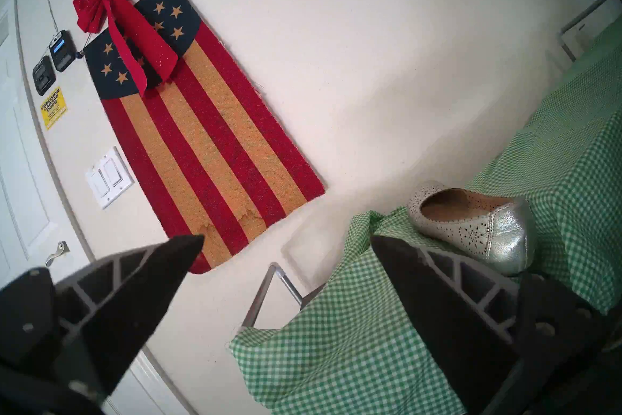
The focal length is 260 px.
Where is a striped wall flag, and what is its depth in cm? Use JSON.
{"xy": [218, 169], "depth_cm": 55.8}
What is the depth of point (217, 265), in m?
0.513
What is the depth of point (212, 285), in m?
0.540
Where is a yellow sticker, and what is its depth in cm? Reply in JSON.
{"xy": [52, 108], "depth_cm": 65.5}
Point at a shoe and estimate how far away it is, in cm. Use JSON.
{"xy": [492, 228], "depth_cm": 21.1}
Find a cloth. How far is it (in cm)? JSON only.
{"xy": [349, 368], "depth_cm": 17.9}
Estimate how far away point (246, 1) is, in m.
0.599
